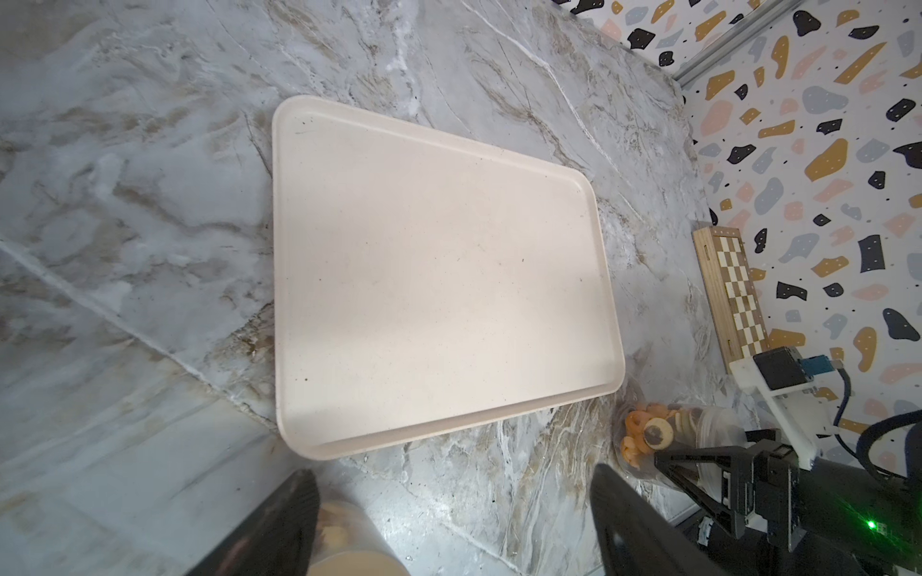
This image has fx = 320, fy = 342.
What's the depth of the beige tray seen at 446,322 in this frame? Answer in a sentence.
=> The depth of the beige tray seen at 446,322 is 11.8 inches.
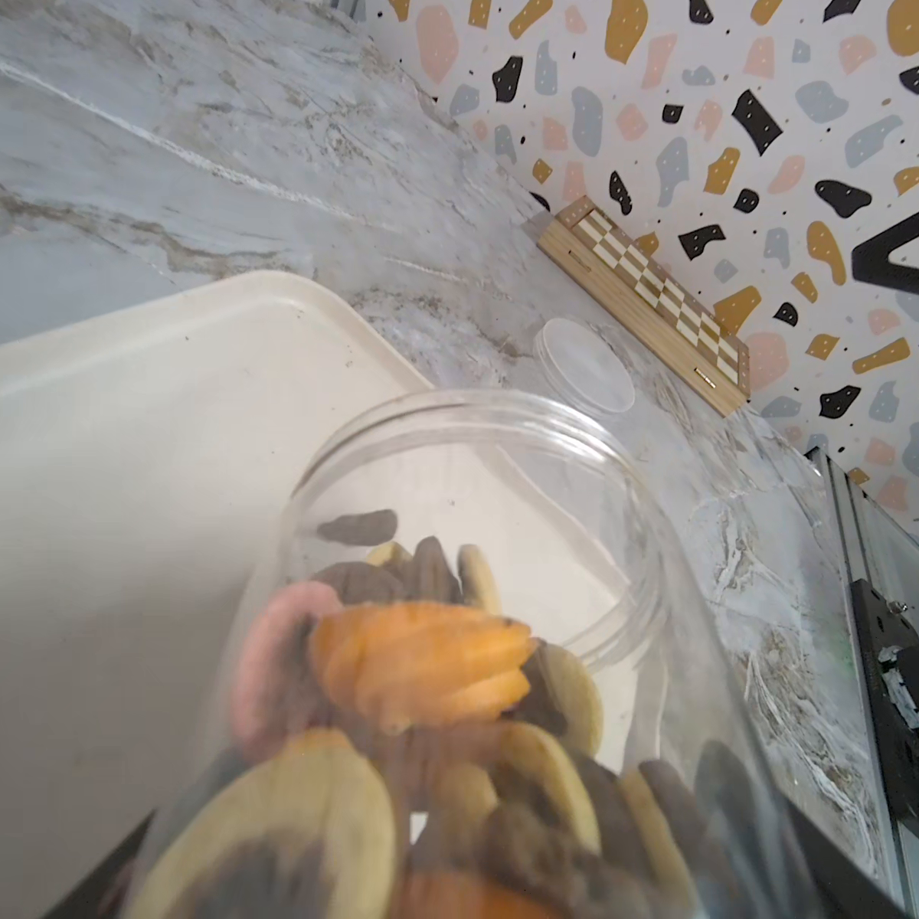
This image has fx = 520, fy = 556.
What's the depth of the jar seen at 475,738 in this frame? Answer in a sentence.
=> The depth of the jar seen at 475,738 is 1.9 inches.
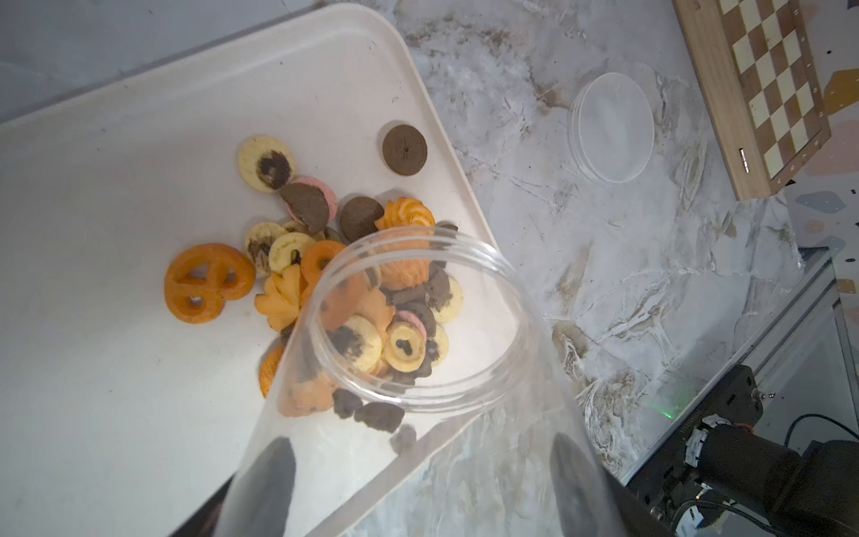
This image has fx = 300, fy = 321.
What's the depth of the tray seen at 132,399 in this frame? Answer in a sentence.
=> The depth of the tray seen at 132,399 is 6.4 inches.
